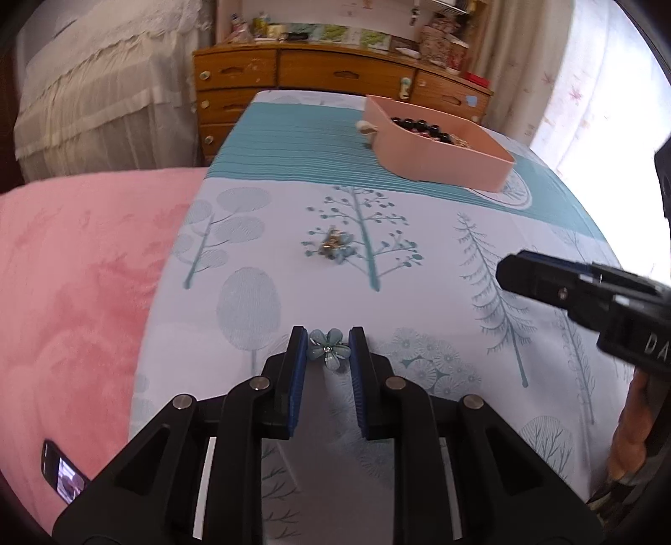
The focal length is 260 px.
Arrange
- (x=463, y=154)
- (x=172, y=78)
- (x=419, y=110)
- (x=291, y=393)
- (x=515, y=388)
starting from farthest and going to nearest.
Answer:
(x=172, y=78)
(x=419, y=110)
(x=463, y=154)
(x=515, y=388)
(x=291, y=393)

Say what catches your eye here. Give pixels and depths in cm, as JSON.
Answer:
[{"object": "blue flower brooch", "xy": [328, 349], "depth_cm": 14.2}]

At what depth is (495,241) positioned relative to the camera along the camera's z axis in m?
0.229

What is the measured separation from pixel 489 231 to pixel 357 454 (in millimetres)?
244

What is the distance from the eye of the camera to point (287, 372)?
0.086m

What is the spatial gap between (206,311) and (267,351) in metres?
0.048

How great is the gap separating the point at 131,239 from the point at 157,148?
0.942 metres

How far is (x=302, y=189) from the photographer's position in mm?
236

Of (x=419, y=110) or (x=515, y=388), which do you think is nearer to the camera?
(x=515, y=388)

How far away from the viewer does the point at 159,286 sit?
0.155 meters

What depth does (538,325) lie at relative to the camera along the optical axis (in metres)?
0.170

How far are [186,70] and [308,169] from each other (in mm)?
1184

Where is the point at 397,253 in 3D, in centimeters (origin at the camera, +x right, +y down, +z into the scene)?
(5.4, -0.9, 20.0)

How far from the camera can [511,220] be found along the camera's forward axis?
261 millimetres

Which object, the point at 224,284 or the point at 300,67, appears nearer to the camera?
the point at 224,284

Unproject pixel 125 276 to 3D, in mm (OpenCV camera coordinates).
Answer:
(-311, 17, 305)

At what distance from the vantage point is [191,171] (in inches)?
19.00

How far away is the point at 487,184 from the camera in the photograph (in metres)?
0.284
